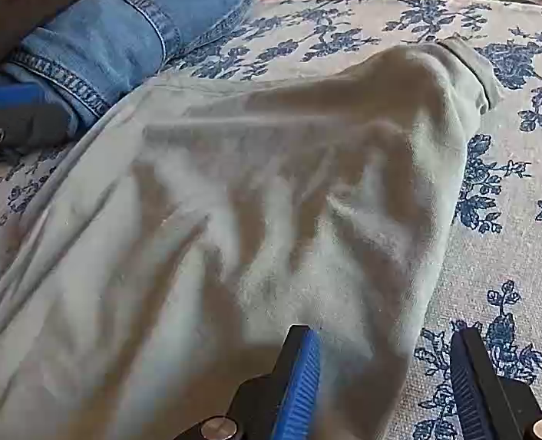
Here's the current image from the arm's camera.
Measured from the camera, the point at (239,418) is 90 mm away.
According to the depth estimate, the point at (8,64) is 288 mm from the camera.
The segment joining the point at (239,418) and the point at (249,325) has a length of 62 mm.
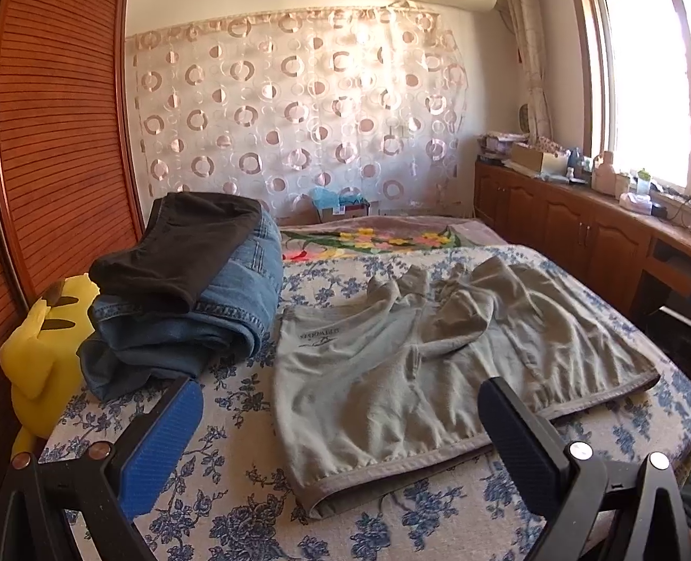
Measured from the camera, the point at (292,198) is 2116 mm away.
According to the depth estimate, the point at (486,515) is 158 mm from the camera.
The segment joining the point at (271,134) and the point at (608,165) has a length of 2005 mm.
